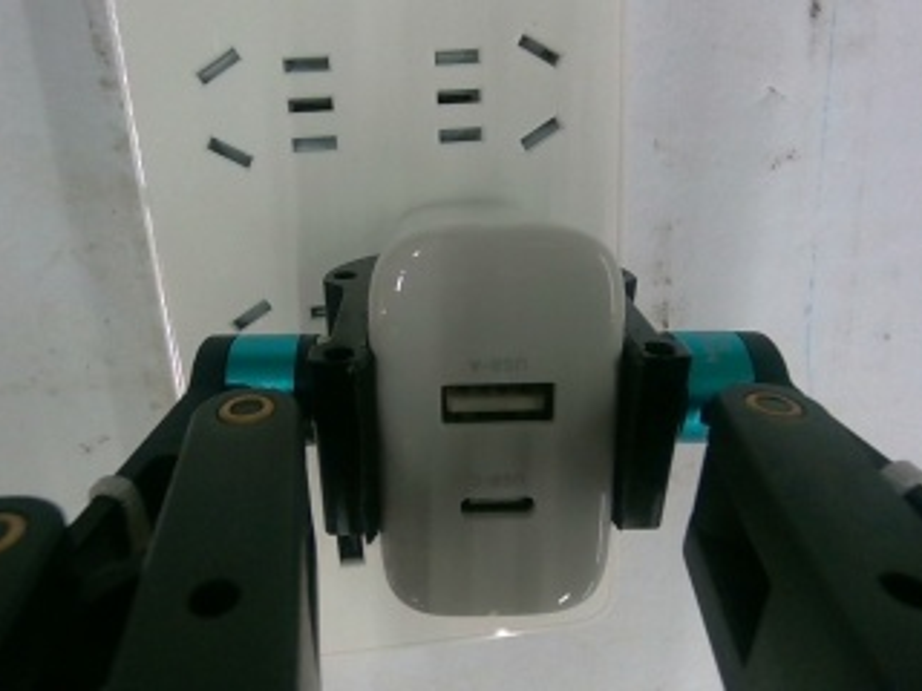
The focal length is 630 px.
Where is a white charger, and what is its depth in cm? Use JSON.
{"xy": [494, 418], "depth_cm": 7.6}
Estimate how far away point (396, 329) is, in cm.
7.8
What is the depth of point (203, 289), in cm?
11.2
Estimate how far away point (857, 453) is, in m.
0.062
